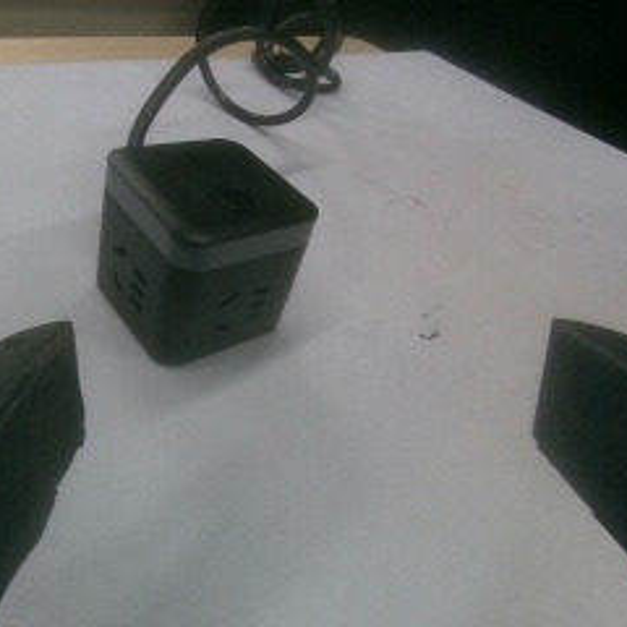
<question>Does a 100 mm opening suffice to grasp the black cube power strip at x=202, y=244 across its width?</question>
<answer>yes</answer>
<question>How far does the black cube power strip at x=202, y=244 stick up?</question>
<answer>In this pose, the height of the black cube power strip at x=202, y=244 is 58 mm.</answer>
